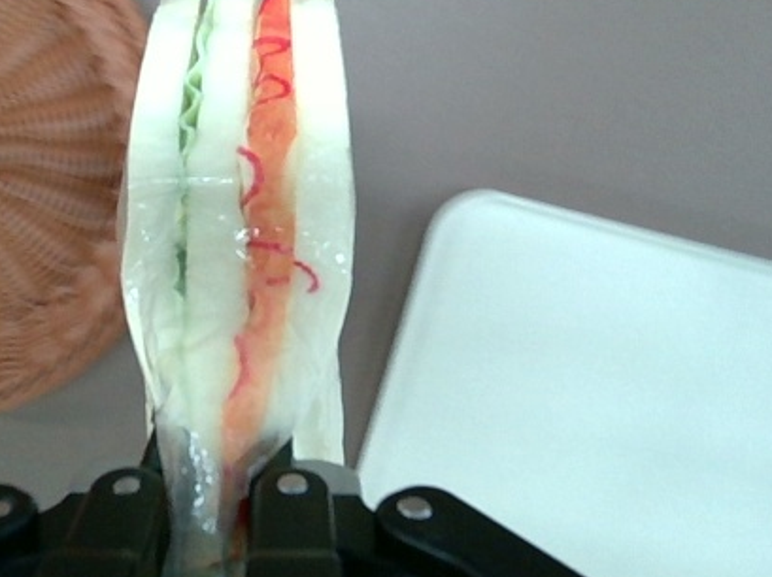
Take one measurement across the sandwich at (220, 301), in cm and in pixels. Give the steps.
True span ≈ 4.3 cm
Edge pixels: (125, 301), (348, 301)
Span in pixels = 348 - 125 = 223 px
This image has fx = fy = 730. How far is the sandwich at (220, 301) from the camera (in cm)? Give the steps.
Depth = focal length · true span / span in pixels = 730 · 4.3 / 223 = 14.1 cm
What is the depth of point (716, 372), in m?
0.456
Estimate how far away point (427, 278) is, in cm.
44.1
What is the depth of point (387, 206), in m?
0.436
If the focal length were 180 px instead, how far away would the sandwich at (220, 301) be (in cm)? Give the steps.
Depth = focal length · true span / span in pixels = 180 · 4.3 / 223 = 3.5 cm
